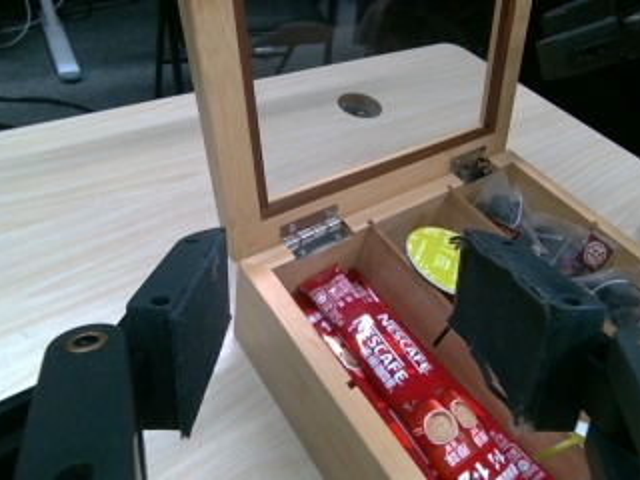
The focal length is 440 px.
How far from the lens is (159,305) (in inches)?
2.88

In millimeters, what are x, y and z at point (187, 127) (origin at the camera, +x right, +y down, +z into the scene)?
(-124, -105, 400)

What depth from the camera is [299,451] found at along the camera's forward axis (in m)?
0.232

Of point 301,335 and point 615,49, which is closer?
point 301,335

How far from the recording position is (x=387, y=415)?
202 mm

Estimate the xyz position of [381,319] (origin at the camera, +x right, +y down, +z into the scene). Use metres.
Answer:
(0.033, 0.043, 0.238)

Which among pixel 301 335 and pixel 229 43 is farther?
pixel 301 335

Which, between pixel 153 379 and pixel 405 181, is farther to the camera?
pixel 405 181

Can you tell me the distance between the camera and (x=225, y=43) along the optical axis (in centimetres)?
17.1

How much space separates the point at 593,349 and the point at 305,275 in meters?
0.176

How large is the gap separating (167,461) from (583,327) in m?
0.213

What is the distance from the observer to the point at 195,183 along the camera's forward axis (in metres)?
0.352

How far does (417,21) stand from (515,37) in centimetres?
7.8

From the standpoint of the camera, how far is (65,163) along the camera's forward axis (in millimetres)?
343

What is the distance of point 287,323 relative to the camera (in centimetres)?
19.7

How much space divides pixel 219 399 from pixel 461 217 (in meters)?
0.183

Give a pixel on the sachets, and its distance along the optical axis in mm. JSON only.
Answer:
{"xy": [385, 369], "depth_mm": 209}

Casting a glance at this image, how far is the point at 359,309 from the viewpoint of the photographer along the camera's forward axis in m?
0.229
